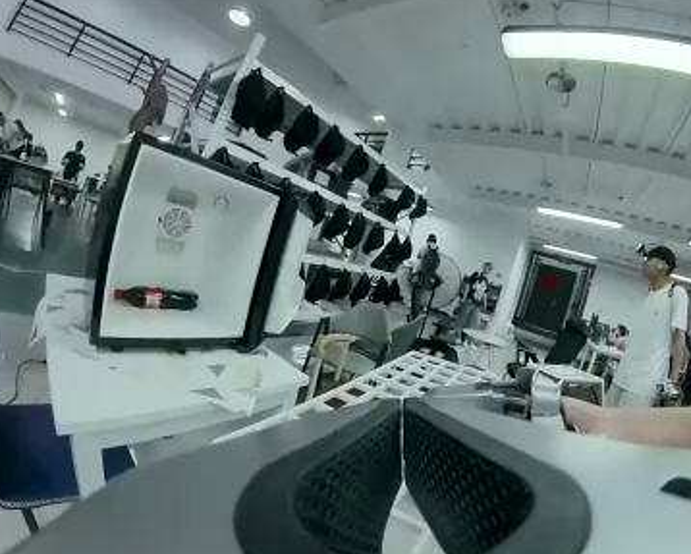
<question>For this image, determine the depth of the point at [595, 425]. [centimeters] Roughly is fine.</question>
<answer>about 19 cm</answer>
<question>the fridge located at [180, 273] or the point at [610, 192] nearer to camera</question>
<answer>the fridge located at [180, 273]</answer>
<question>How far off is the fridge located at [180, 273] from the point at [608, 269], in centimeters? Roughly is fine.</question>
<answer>about 637 cm</answer>
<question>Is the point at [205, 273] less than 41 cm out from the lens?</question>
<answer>no</answer>
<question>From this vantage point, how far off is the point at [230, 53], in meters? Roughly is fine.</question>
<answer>about 3.12 m</answer>
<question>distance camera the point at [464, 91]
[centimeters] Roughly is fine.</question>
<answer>about 228 cm</answer>
